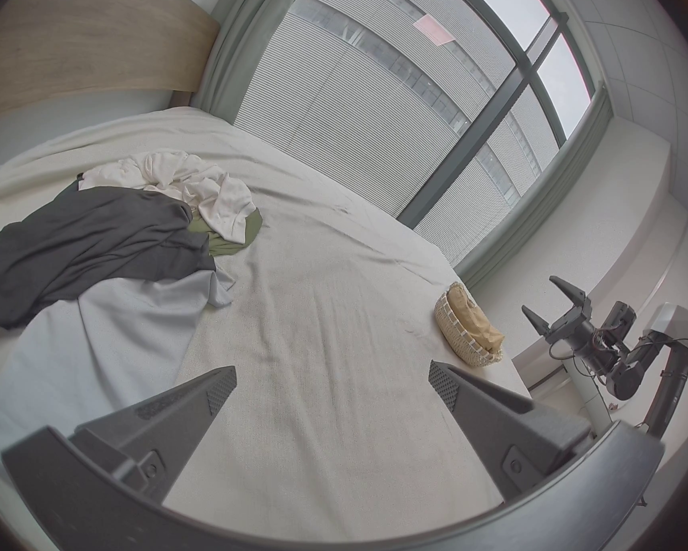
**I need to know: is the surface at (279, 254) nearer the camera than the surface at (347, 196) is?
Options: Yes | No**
Yes

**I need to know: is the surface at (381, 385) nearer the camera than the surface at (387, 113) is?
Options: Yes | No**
Yes

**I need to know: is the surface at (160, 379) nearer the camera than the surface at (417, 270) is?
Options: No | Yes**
Yes

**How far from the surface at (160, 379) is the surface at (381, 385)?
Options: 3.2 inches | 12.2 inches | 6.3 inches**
12.2 inches

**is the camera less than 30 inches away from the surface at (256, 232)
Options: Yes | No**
Yes

